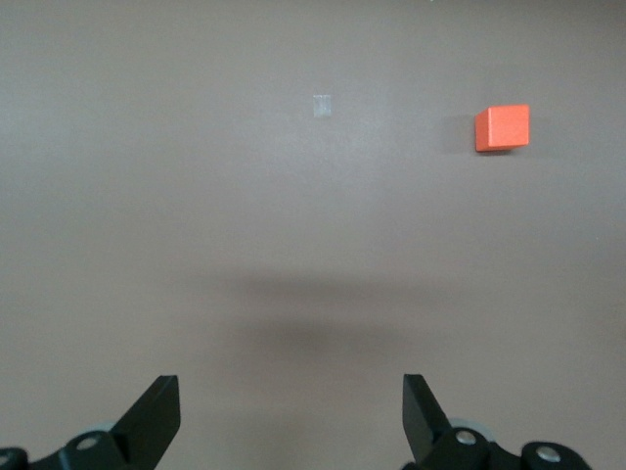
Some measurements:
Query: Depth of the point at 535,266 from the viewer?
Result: 0.530 meters
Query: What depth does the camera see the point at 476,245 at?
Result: 0.532 meters
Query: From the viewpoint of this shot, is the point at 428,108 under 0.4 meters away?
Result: Nope
